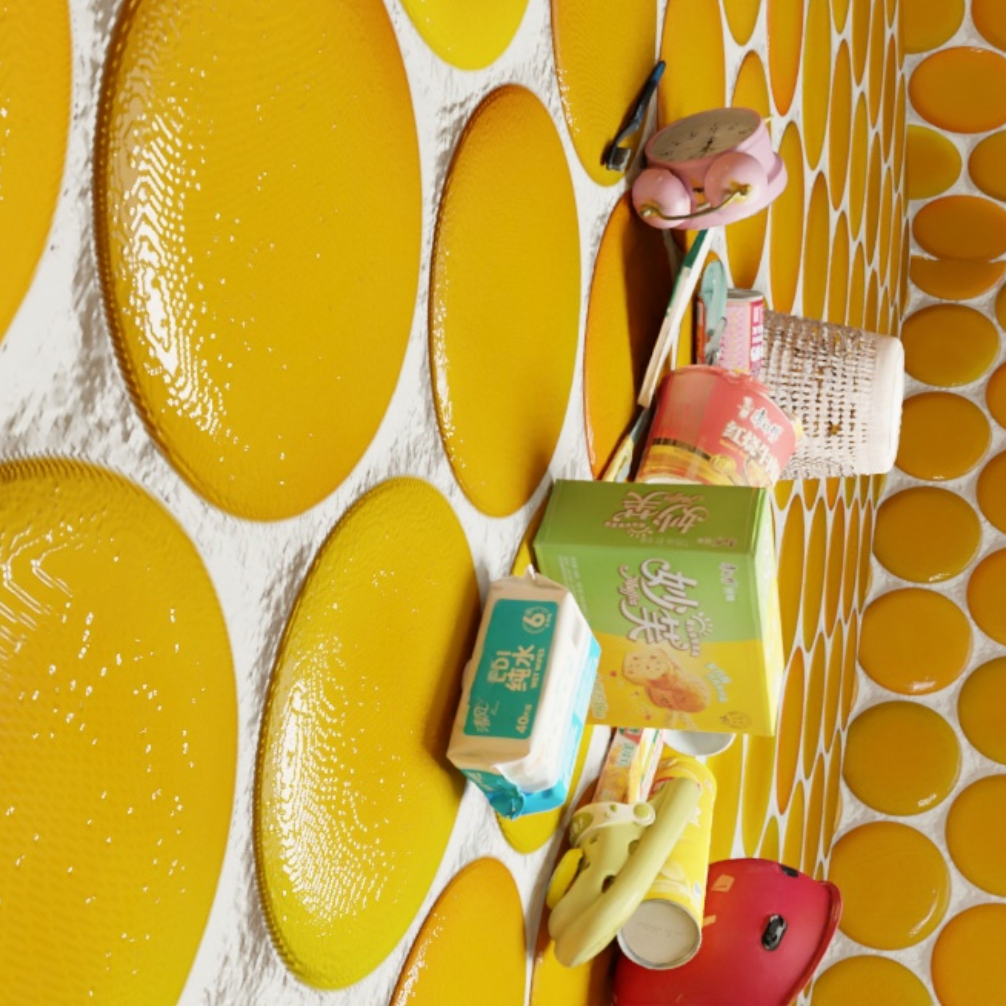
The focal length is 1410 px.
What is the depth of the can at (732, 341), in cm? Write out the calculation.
Edges: (735, 288), (735, 371)
Actual span across the line of sight ~ 8.2 cm
Apparent span = 371 - 288 = 83 px
Distance = focal length * actual span / apparent span = 1410 * 8.2 / 83 = 139.3 cm
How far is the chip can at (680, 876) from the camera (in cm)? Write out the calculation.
Edges: (700, 760), (650, 970)
Actual span across the line of sight ~ 18.9 cm
Apparent span = sqrt((700 - 650)**2 + (970 - 760)**2) = 216 px
Distance = focal length * actual span / apparent span = 1410 * 18.9 / 216 = 123.4 cm
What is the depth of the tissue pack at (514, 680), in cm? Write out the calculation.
Edges: (555, 581), (497, 814)
Actual span across the line of sight ~ 15.0 cm
Apparent span = sqrt((555 - 497)**2 + (814 - 581)**2) = 240 px
Distance = focal length * actual span / apparent span = 1410 * 15.0 / 240 = 88.1 cm
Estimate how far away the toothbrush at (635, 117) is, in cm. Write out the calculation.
Edges: (665, 63), (604, 168)
Actual span across the line of sight ~ 9.7 cm
Apparent span = sqrt((665 - 604)**2 + (168 - 63)**2) = 121 px
Distance = focal length * actual span / apparent span = 1410 * 9.7 / 121 = 113.0 cm
